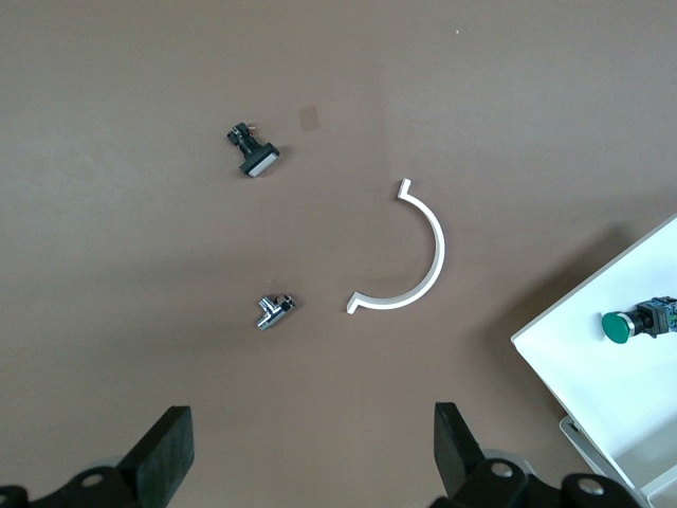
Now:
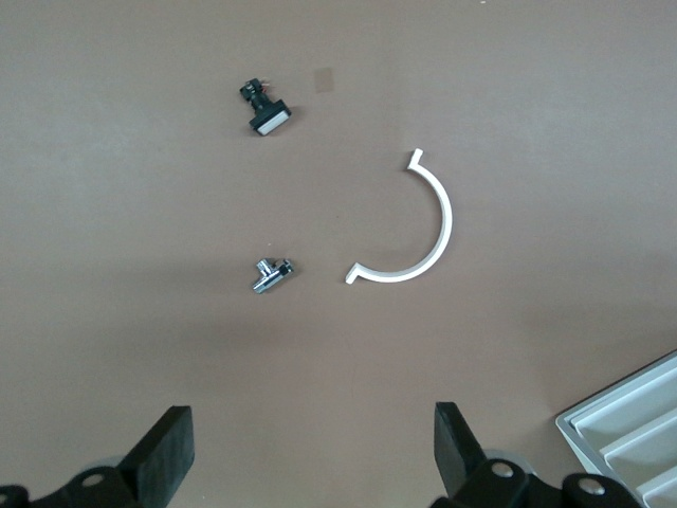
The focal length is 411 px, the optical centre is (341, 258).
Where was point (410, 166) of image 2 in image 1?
[400, 196]
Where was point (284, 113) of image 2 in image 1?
[272, 155]
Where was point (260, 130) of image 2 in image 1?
[251, 173]
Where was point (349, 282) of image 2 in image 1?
[350, 312]
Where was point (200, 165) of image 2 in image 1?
[194, 211]
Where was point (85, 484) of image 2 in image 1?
on the gripper
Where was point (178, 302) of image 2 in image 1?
[184, 344]
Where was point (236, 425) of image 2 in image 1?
[251, 458]
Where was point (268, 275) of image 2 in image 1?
[270, 312]
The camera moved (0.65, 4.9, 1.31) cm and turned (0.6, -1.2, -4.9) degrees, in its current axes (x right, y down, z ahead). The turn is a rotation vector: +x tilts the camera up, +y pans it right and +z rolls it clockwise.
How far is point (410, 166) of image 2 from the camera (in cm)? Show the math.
Same point in image 1: (400, 196)
Lens distortion: small
Corrected for the turn = (400, 196) rotated by (-0.6, 1.2, 4.9) degrees = (414, 206)
Disparity in y = 206 − 166 = 40 px
Pixels from centre = 206 − 258 = -52 px
Depth = (focal length × move down − pixels from centre × move ahead) ÷ disparity = (411 × 4.9 − (-52) × 1.31) ÷ 40 = (2013.9 − (-68.12)) ÷ 40 = 2082.02 ÷ 40 = 52.1 cm
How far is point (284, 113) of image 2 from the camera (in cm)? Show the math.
Same point in image 1: (272, 155)
Lens distortion: small
Corrected for the turn = (272, 155) rotated by (-0.6, 1.2, 4.9) degrees = (290, 155)
Disparity in y = 155 − 113 = 42 px
Pixels from centre = 155 − 258 = -103 px
Depth = (focal length × move down − pixels from centre × move ahead) ÷ disparity = (411 × 4.9 − (-103) × 1.31) ÷ 42 = (2013.9 − (-134.93)) ÷ 42 = 2148.83 ÷ 42 = 51.2 cm
